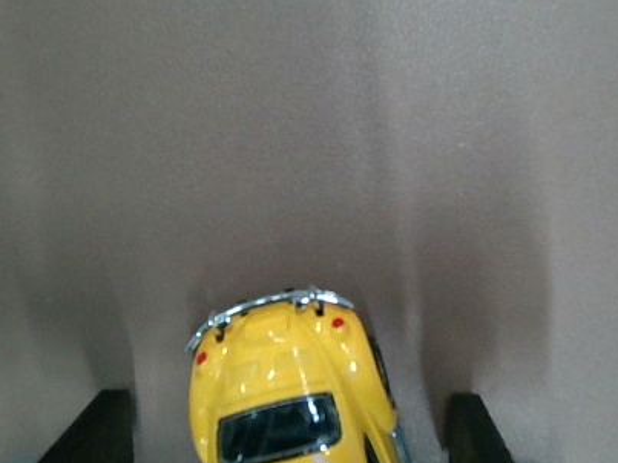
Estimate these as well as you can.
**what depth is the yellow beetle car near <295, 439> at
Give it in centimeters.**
Estimated at 11.9 cm.

